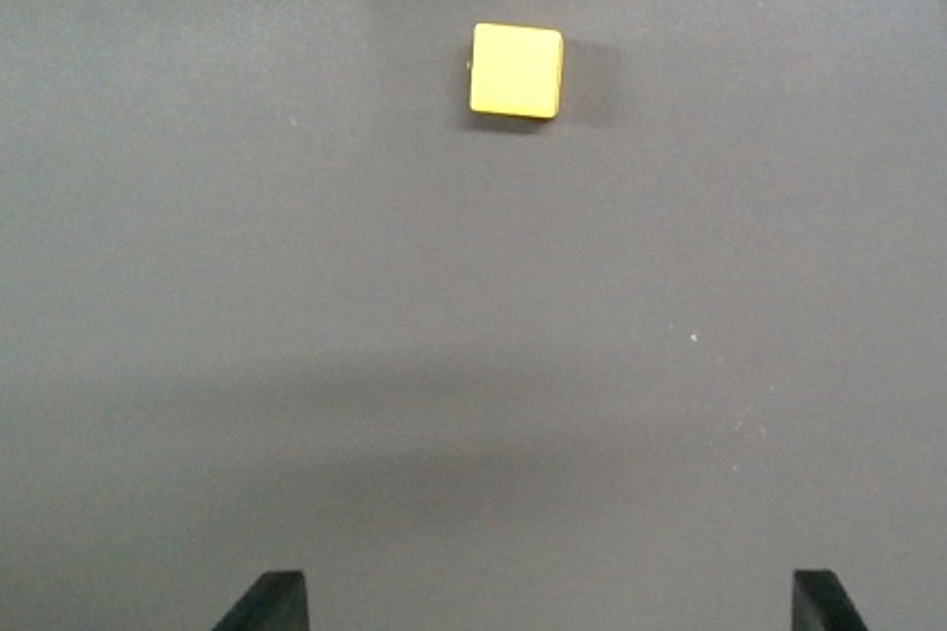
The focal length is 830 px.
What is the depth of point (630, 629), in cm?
62.3
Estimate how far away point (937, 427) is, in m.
0.583
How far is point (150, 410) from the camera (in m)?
0.585
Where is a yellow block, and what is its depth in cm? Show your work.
Position in the image: (519, 60)
Opposite edges: (473, 67), (562, 75)
Span in the image = √((562 − 473)² + (75 − 67)²) = 89 px
Physical span ≈ 5.3 cm
Depth = focal length × physical span / span in the image = 830 × 5.3 / 89 = 49.4 cm
